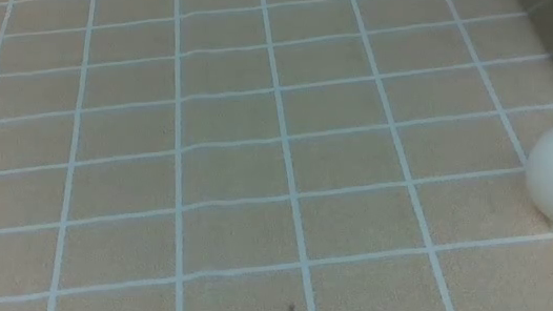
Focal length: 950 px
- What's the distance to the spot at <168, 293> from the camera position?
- 34.8 cm.
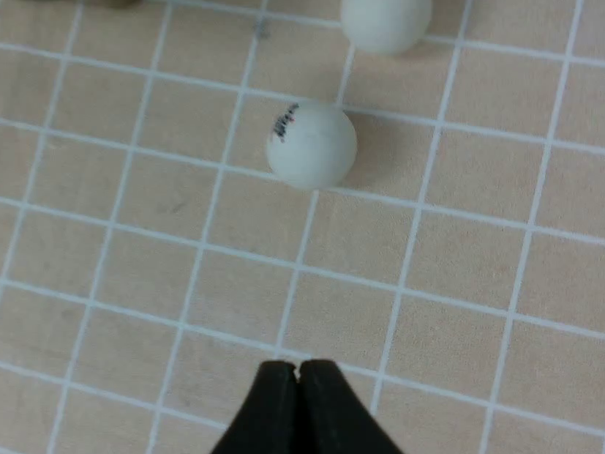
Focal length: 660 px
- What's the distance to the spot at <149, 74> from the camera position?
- 33.4 cm.
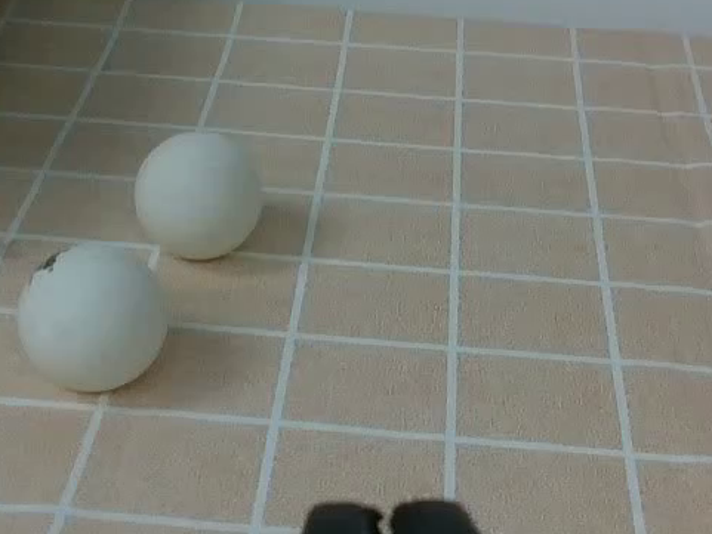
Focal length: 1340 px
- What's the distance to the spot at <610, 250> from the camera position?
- 44.4 cm.
